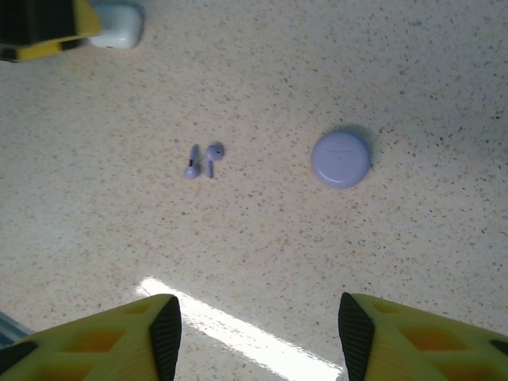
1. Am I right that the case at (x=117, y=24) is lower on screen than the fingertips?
no
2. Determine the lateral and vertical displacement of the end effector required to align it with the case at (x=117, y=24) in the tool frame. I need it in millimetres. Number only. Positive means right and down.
[-147, -89]
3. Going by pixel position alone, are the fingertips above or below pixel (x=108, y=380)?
above
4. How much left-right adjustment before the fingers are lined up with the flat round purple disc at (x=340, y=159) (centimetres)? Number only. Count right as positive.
6.8
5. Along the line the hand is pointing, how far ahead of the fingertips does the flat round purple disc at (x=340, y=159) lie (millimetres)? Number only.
172
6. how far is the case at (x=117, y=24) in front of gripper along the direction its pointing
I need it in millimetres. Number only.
298
